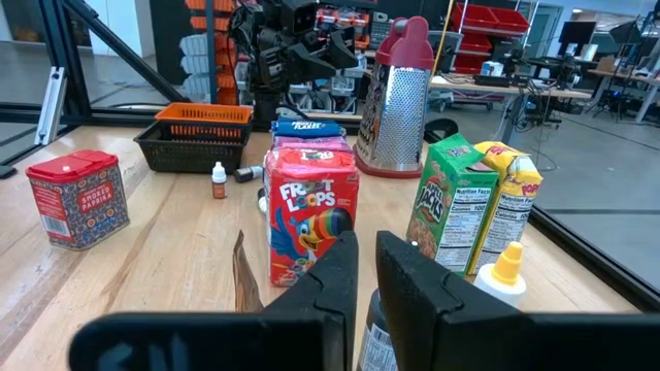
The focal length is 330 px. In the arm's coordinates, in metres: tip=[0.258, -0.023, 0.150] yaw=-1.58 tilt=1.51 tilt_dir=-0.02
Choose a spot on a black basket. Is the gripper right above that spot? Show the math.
Black basket: pixel (184, 147)
Going straight down, the gripper lands: below the picture
Gap right in the picture ≈ -0.213 m
Gap up in the picture ≈ 0.363 m
Picture right, in the arm's axes = (cos(yaw), sin(yaw)) = (cos(-1.58), sin(-1.58)) = (-0.009, -1.000)
Picture up, in the arm's axes = (-sin(yaw), cos(yaw)) = (1.000, -0.009)
Move = gap right × picture right + gap up × picture up = -0.213 × (-0.009, -1.000) + 0.363 × (1.000, -0.009) = (0.365, 0.210) m
Goal = tip + move = (0.258, -0.023) + (0.365, 0.210) = (0.623, 0.187) m
Distance to move = √(0.365² + 0.210²) = 0.421 m
Lined up (within 0.02 m)? 0.421 ≥ 0.02, so no
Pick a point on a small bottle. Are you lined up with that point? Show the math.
Small bottle: pixel (219, 178)
Going straight down, the gripper lands: below the picture
Gap right in the picture ≈ -0.148 m
Gap up in the picture ≈ 0.310 m
Picture right, in the arm's axes = (cos(yaw), sin(yaw)) = (cos(-1.58), sin(-1.58)) = (-0.009, -1.000)
Picture up, in the arm's axes = (-sin(yaw), cos(yaw)) = (1.000, -0.009)
Move = gap right × picture right + gap up × picture up = -0.148 × (-0.009, -1.000) + 0.310 × (1.000, -0.009) = (0.311, 0.145) m
Goal = tip + move = (0.258, -0.023) + (0.311, 0.145) = (0.569, 0.122) m
Distance to move = √(0.311² + 0.145²) = 0.343 m
Lined up (within 0.02 m)? 0.343 ≥ 0.02, so no
